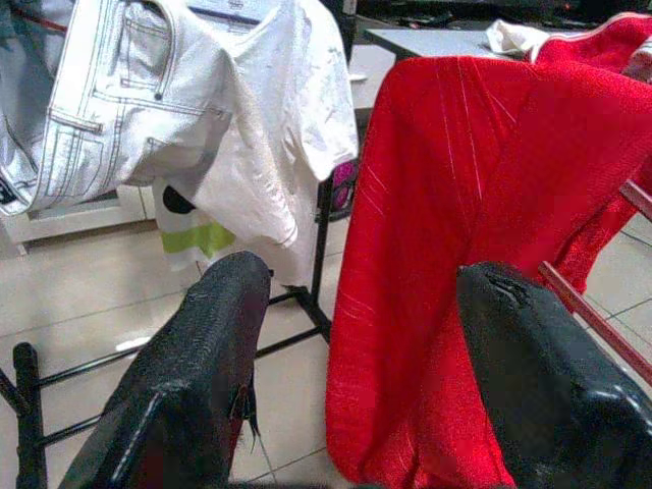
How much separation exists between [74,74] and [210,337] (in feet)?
1.697

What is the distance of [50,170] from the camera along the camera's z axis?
0.483 meters

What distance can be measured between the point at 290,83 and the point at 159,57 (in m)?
0.168

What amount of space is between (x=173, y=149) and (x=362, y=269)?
0.313 metres

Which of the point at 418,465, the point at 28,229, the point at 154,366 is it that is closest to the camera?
the point at 154,366

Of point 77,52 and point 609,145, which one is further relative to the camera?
point 77,52

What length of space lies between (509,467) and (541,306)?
3.1 centimetres

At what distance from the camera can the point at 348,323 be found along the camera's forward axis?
444 mm

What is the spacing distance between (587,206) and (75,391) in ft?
3.292

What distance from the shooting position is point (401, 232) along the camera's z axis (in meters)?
0.354

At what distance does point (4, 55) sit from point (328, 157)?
0.417 m

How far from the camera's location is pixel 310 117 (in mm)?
563

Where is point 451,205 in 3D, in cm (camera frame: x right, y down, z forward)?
(8.7, -2.8, 29.3)

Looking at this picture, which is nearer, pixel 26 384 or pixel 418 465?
pixel 418 465

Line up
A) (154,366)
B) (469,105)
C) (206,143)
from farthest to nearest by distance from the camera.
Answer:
(206,143) > (469,105) > (154,366)

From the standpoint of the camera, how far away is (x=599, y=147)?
20.8cm

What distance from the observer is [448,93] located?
0.270 metres

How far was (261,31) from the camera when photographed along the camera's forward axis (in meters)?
0.562

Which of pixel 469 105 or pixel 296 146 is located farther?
pixel 296 146

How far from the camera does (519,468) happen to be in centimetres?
7.2

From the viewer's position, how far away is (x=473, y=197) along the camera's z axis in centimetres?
27.5

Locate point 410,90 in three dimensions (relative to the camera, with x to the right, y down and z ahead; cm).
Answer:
(5.8, -11.1, 29.4)

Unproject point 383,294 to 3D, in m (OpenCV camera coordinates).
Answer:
(0.053, 0.049, 0.406)
